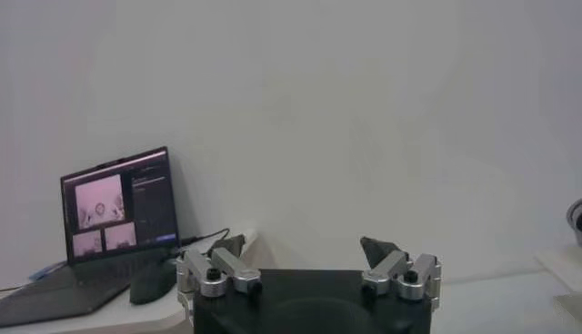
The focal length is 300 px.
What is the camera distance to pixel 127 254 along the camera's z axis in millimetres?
758

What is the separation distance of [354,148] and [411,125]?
0.129m

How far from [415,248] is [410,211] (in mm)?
85

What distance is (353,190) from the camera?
2.223ft

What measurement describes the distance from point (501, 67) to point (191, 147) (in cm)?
70.8

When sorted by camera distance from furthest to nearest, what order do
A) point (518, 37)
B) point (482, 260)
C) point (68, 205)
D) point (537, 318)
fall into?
point (68, 205) → point (482, 260) → point (518, 37) → point (537, 318)

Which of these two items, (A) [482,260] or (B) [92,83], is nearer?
(A) [482,260]

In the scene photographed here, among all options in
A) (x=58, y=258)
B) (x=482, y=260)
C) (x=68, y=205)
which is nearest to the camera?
(x=482, y=260)

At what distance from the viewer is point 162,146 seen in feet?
2.480

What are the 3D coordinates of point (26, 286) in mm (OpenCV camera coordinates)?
(-632, 281, 705)

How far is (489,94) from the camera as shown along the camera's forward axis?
1.953ft

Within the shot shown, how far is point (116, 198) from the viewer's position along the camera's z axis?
787mm

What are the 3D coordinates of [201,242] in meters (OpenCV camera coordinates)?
(-0.223, 0.182, 0.732)

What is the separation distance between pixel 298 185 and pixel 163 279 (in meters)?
0.345

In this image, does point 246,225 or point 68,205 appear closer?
point 246,225

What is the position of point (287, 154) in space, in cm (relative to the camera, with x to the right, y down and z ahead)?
(-1.1, -3.2, 70.4)

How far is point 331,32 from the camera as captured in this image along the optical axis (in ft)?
2.139

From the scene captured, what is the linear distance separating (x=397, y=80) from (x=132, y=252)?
0.760 metres

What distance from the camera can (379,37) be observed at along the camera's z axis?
63.1 centimetres

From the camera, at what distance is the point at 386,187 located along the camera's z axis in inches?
25.99

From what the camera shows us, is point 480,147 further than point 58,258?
No

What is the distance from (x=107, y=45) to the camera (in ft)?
2.570

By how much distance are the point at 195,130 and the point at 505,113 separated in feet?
2.262
